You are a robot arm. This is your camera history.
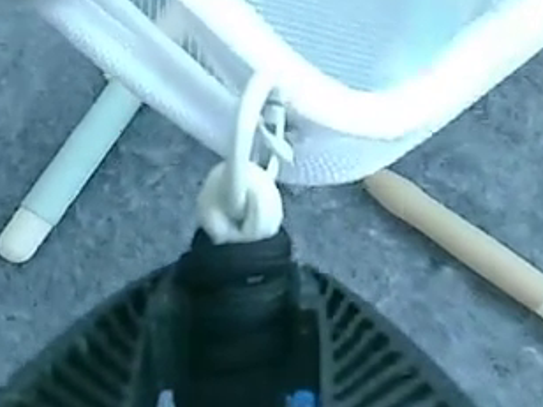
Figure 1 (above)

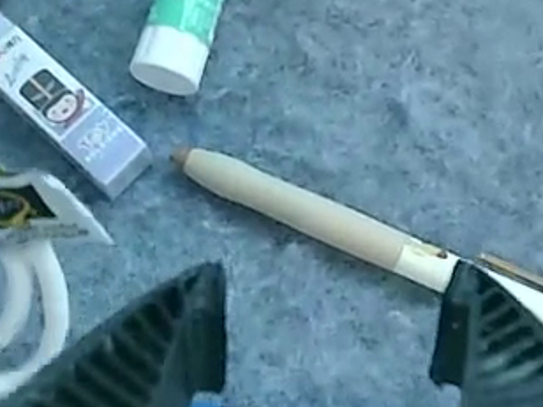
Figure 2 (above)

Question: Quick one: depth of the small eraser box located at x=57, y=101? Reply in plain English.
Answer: The distance between the lens and the small eraser box located at x=57, y=101 is 8.4 inches.

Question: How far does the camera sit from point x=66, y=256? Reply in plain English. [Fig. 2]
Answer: The camera is separated from point x=66, y=256 by 8.6 inches.

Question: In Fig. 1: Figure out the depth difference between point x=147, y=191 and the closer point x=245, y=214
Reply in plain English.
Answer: The depth offset of point x=147, y=191 relative to point x=245, y=214 is 5.1 inches.

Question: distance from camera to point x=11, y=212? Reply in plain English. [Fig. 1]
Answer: The z-distance from the camera to point x=11, y=212 is 9.7 inches.

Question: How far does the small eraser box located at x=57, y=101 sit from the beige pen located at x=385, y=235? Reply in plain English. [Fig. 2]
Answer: The distance of the beige pen located at x=385, y=235 from the small eraser box located at x=57, y=101 is about 3.7 inches.

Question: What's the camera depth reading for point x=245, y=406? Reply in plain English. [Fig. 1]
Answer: Point x=245, y=406 sits 4.8 inches from the camera.

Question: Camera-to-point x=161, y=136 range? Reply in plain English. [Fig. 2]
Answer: The range from the camera to point x=161, y=136 is 8.9 inches.

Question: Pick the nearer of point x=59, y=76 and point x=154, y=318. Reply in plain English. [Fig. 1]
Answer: Measured from the camera, the closer of point x=59, y=76 and point x=154, y=318 is point x=154, y=318.

